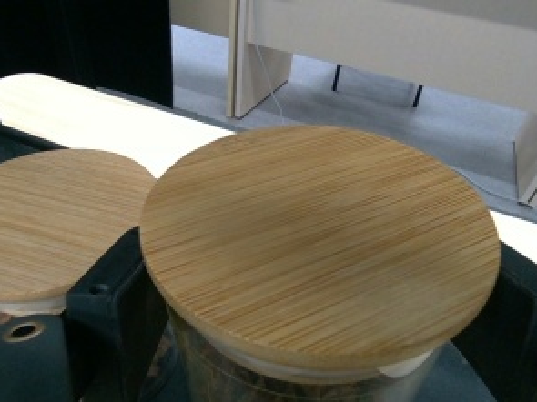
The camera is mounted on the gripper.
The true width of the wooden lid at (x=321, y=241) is 5.4 cm.
